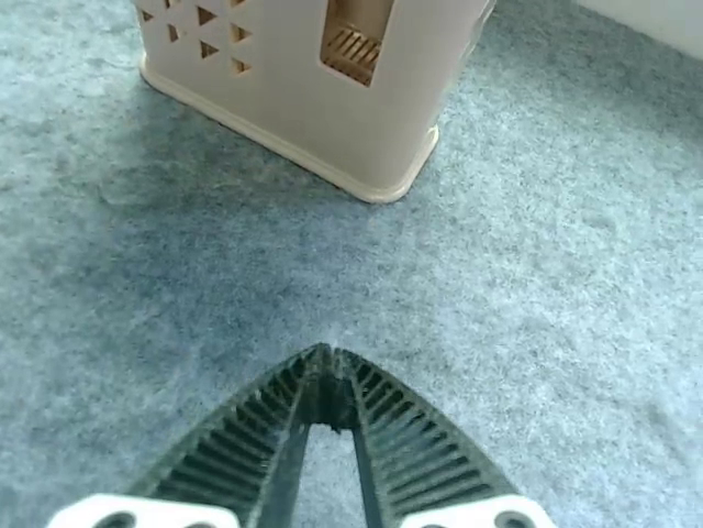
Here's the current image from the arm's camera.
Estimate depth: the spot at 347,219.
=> Along the camera's viewing axis, the spot at 347,219 is 0.222 meters out.
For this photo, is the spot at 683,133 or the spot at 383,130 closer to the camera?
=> Of the spot at 683,133 and the spot at 383,130, nearest the camera position is the spot at 383,130.
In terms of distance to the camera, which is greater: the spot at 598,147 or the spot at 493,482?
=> Looking at the spot at 598,147 and the spot at 493,482, the one further back is the spot at 598,147.
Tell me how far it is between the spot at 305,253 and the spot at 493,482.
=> In the real scene, the spot at 305,253 and the spot at 493,482 are separated by 0.139 meters, point to point.
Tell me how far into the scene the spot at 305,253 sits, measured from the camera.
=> The distance between the lens and the spot at 305,253 is 0.207 meters.
